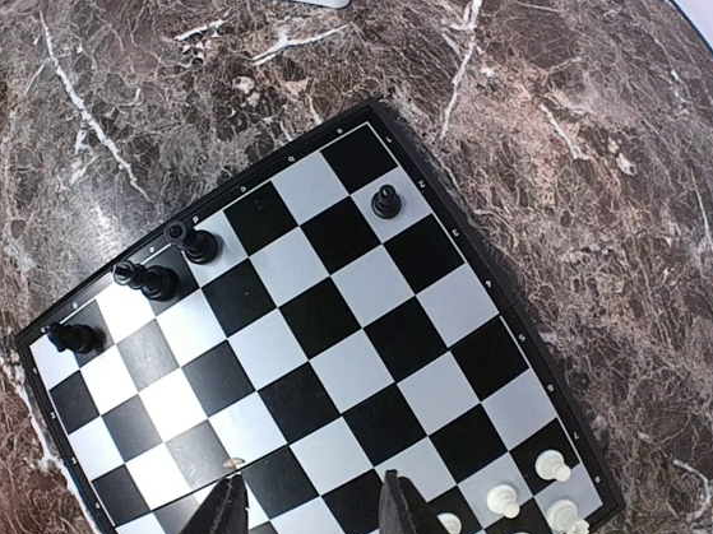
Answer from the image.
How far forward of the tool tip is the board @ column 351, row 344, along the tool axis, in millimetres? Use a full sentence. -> The board @ column 351, row 344 lies ahead of the gripper tips, along the gripper axis, by 119 millimetres.
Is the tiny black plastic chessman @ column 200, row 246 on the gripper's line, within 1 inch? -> no
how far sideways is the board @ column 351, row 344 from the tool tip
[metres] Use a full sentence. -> Measured left/right from the fingertips, the board @ column 351, row 344 sits 0.019 metres right.
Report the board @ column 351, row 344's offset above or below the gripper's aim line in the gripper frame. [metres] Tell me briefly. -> Shift 0.037 metres down.
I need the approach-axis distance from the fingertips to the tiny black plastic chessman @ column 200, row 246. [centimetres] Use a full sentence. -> The forward offset of the tiny black plastic chessman @ column 200, row 246 from the gripper's fingertips along the gripper's axis is 14.6 centimetres.
